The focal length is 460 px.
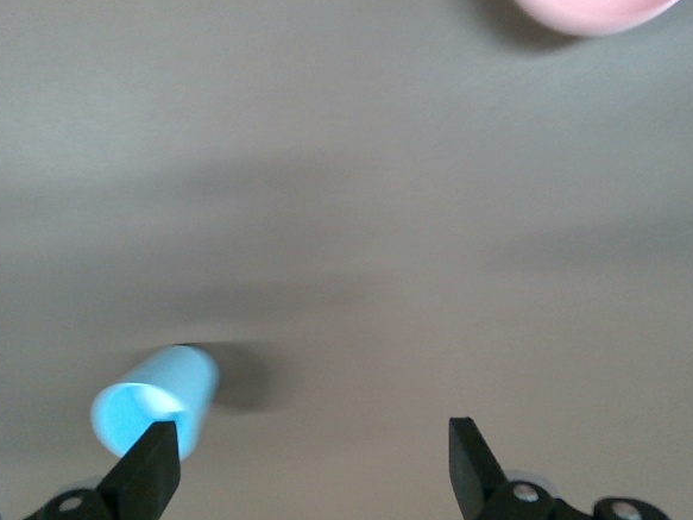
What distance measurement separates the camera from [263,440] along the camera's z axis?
45.8 cm

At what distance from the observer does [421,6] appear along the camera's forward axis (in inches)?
12.88

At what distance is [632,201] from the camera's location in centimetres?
35.9

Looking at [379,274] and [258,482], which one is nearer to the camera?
[379,274]

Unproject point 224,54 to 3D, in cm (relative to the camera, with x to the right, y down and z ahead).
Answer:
(-9.4, -15.7, 34.9)

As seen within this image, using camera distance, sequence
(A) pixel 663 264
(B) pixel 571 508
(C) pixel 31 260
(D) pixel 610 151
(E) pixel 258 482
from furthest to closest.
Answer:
(E) pixel 258 482
(C) pixel 31 260
(A) pixel 663 264
(D) pixel 610 151
(B) pixel 571 508

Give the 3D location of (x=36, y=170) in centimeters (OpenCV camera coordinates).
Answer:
(-26.3, -7.5, 38.5)

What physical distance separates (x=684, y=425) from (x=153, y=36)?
0.562 metres

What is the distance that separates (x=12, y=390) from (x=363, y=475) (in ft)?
1.181

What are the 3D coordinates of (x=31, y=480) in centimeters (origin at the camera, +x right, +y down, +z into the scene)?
(-33.5, 23.4, 48.7)

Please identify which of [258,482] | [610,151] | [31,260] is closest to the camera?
[610,151]

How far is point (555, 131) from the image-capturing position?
34.7 centimetres

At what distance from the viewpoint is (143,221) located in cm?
39.5

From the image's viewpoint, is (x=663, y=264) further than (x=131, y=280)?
No

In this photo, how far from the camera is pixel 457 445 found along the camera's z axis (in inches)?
5.37

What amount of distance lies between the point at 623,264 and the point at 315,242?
25.5cm

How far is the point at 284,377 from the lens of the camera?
0.433 meters

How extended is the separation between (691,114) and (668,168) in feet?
0.132

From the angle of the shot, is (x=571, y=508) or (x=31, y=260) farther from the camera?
(x=31, y=260)

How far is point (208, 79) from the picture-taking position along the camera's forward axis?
1.165 feet

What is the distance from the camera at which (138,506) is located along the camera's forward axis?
0.394 feet

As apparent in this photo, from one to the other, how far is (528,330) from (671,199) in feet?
0.496

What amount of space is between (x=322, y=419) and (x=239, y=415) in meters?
0.082
